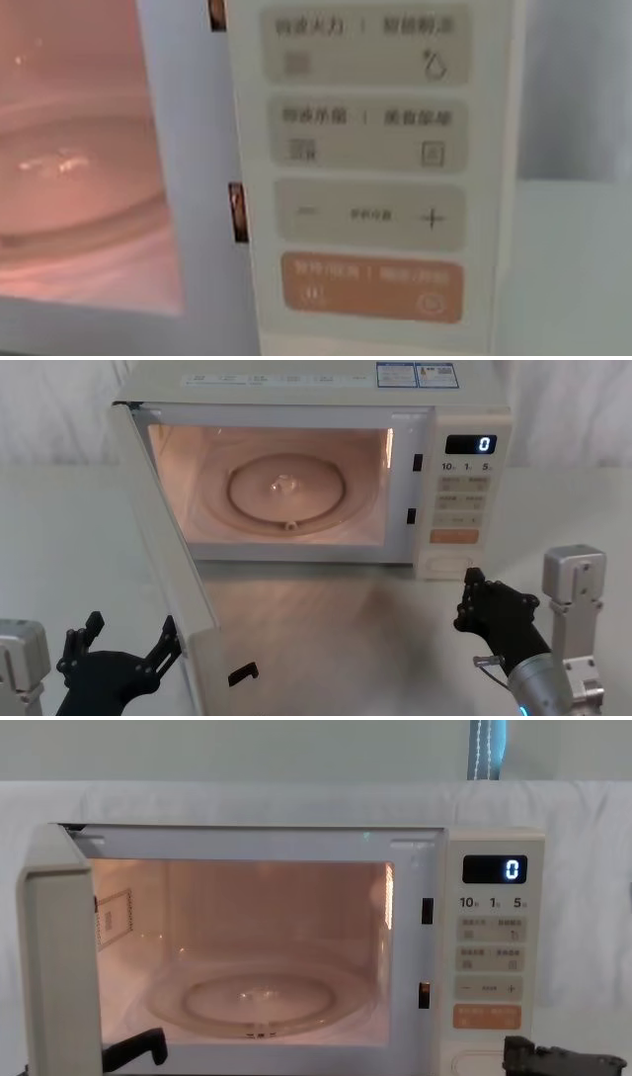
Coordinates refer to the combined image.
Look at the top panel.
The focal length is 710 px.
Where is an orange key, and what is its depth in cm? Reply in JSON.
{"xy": [370, 285], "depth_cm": 22.8}
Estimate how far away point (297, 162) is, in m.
0.216
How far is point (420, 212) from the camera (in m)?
0.213
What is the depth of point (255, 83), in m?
0.208
